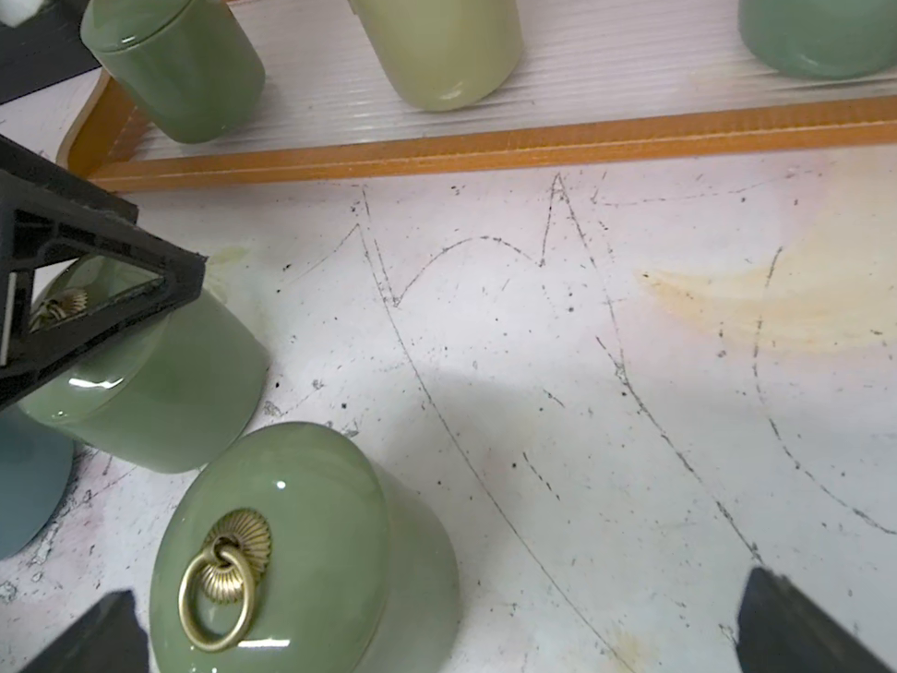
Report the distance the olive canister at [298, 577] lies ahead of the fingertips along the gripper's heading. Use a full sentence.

For the fingertips to be even with the olive canister at [298, 577], the arm must advance 4.6cm.

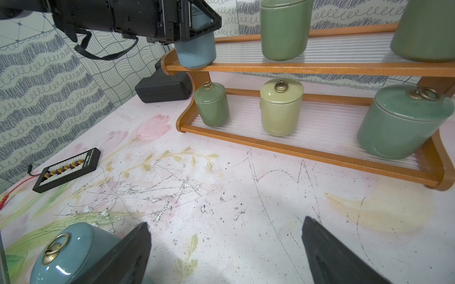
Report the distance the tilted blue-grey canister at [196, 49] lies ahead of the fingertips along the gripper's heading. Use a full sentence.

For the fingertips to be even with the tilted blue-grey canister at [196, 49], the arm must advance 26.0cm.

